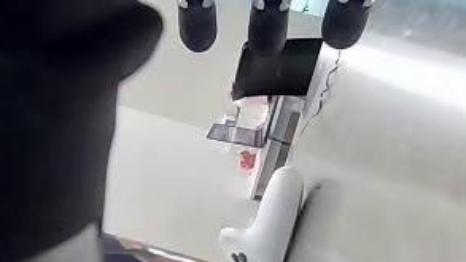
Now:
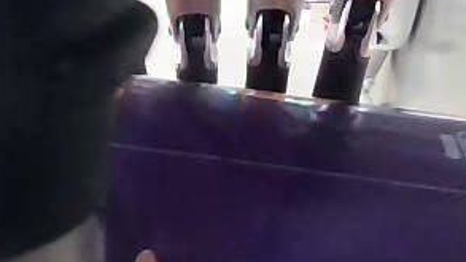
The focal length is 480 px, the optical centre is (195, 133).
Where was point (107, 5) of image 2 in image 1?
on the gripper
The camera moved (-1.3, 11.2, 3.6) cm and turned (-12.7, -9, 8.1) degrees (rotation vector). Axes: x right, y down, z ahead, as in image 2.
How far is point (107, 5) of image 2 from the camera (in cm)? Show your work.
Same point in image 1: it moves with the camera, so can't triangulate
Depth ~ 5.1 cm
